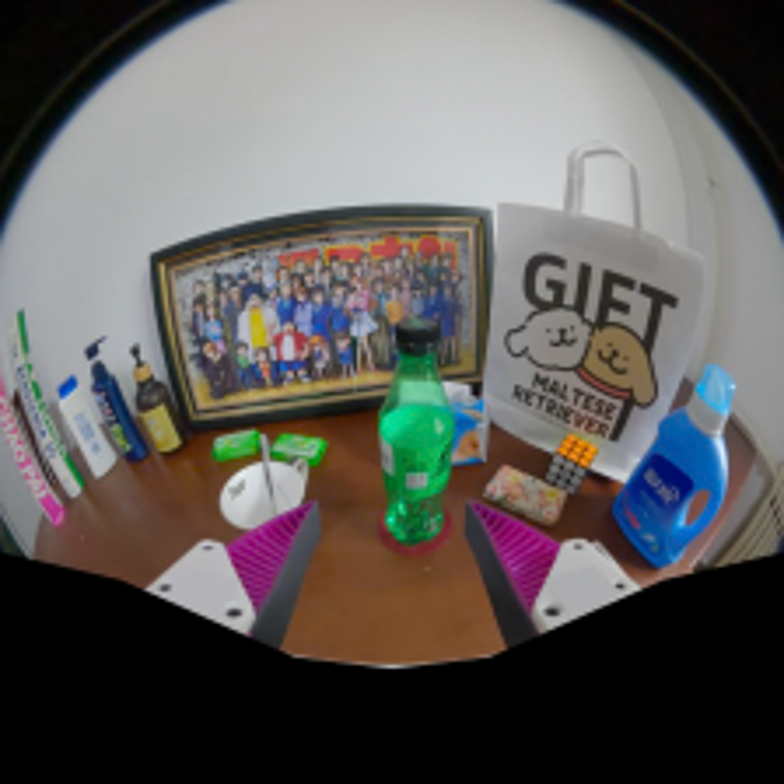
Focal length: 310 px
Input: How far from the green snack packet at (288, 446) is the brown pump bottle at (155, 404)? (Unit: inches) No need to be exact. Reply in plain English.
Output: Around 10 inches, point to point.
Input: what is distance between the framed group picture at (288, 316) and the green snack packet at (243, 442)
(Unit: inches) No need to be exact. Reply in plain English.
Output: About 9 inches apart.
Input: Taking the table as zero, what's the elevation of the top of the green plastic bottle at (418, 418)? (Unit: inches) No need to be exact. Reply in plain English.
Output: It reaches 10 inches.
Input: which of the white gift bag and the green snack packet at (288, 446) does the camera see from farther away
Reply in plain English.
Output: That would be the green snack packet.
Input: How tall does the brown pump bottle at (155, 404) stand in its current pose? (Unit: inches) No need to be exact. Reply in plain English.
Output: Its top is 7 inches up.
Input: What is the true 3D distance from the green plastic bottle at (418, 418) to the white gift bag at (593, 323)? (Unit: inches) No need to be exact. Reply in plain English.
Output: The distance is about 11 inches.
